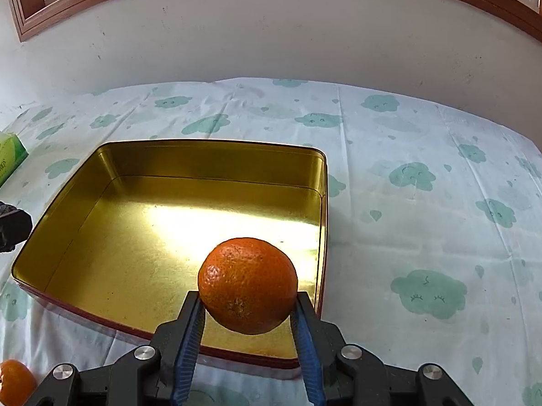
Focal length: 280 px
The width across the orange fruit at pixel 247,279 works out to 4 centimeters.
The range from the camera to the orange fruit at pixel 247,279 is 10 centimeters.
